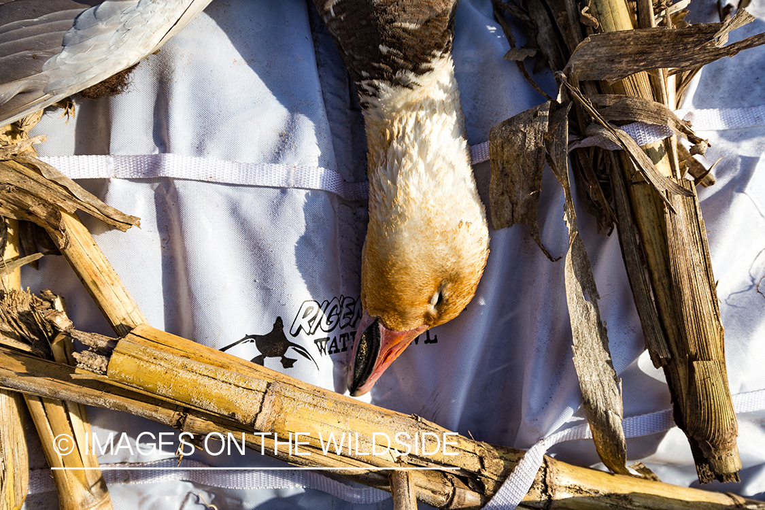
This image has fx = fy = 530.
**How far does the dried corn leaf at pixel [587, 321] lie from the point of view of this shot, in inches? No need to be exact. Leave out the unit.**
12

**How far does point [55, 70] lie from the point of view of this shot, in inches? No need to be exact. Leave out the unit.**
10

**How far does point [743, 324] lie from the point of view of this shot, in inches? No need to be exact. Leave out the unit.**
12

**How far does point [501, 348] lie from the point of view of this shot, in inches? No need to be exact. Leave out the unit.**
13

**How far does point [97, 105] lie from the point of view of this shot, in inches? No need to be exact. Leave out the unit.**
13

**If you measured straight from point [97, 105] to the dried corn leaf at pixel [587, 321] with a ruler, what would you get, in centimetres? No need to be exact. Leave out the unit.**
32

